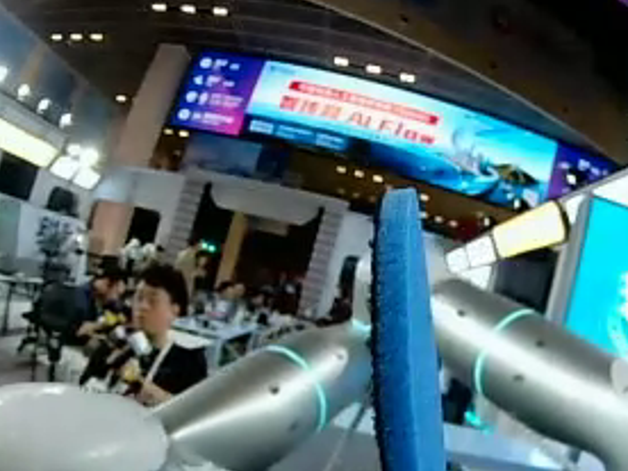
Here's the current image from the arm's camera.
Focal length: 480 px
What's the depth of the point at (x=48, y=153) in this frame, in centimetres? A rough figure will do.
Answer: I'd say 701 cm.
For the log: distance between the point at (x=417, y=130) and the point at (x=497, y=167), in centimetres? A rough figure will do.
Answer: Around 125 cm.
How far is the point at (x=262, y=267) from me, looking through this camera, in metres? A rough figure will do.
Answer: 7.21 m.
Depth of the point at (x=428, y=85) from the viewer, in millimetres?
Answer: Close to 6599 mm.
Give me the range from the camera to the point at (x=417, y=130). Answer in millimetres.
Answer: Estimated at 6741 mm.
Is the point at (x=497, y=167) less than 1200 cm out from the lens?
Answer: Yes.
